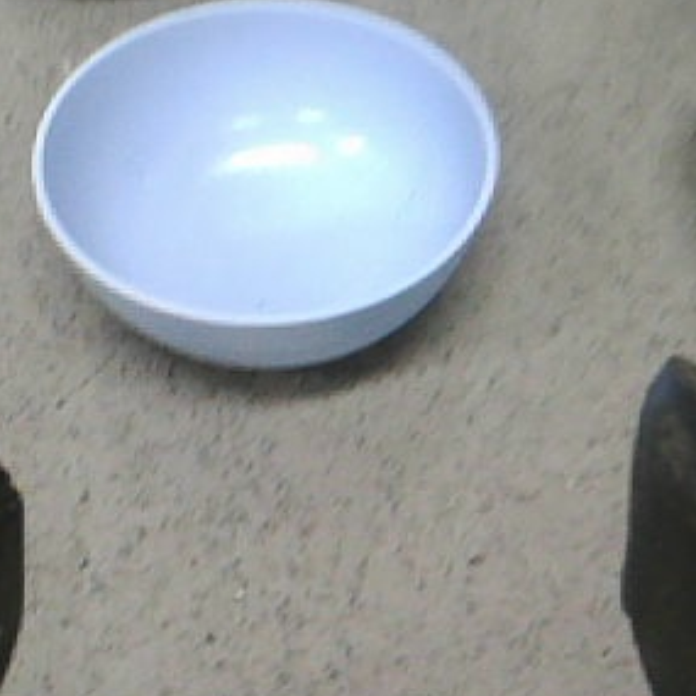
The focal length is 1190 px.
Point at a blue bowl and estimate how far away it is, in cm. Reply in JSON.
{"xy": [267, 179], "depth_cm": 39.2}
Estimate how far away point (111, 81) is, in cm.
36.6
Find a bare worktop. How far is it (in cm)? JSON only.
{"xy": [301, 638], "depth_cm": 30.3}
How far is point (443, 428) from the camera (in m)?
0.34
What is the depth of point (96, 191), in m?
0.36
